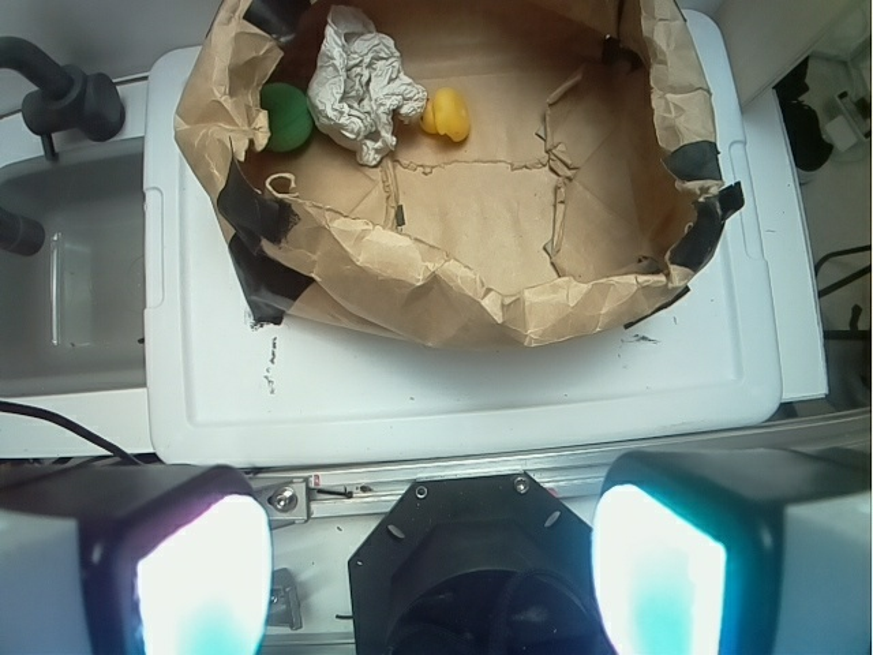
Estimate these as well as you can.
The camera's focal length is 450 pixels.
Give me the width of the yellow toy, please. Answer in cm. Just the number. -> 3.0
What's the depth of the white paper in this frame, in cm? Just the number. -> 27.0
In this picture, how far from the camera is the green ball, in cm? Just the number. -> 28.0
